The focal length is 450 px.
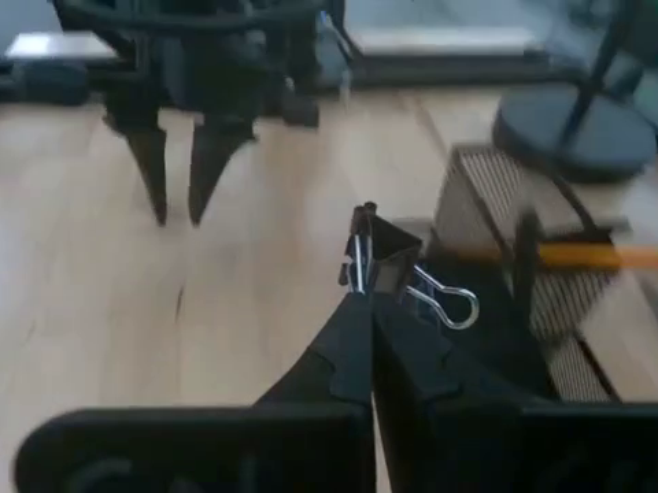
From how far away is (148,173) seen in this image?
282mm

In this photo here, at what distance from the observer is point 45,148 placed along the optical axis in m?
0.414

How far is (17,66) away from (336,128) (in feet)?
0.975

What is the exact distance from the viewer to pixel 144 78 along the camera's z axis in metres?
0.253

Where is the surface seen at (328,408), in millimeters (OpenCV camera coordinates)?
(0, 13, 35)

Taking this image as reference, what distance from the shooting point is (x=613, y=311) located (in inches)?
12.34

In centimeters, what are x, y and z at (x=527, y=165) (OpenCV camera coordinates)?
(19.2, -7.9, 43.1)

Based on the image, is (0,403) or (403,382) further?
(0,403)

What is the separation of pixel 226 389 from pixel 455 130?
1.187 ft

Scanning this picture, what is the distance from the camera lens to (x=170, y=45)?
228mm

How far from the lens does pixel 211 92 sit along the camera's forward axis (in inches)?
9.09

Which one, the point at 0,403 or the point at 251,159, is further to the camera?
the point at 251,159

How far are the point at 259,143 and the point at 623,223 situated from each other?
338mm

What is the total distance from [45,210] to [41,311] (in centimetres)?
10.7

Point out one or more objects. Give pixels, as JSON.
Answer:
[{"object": "black binder clip", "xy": [384, 256]}]

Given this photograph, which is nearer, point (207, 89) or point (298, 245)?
point (207, 89)

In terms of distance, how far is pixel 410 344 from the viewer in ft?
0.246

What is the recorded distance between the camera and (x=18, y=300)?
0.290 m
